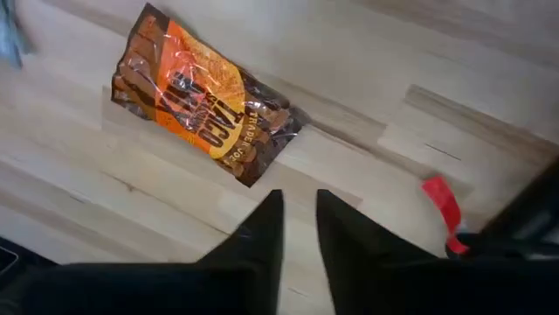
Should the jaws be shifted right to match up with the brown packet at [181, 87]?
Nope
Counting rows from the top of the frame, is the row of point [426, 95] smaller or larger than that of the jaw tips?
Smaller
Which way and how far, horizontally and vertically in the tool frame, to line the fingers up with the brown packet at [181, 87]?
Left 2.9 in and up 1.3 in
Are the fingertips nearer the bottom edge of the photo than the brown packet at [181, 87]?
Yep
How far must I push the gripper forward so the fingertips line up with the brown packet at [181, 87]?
3.7 in
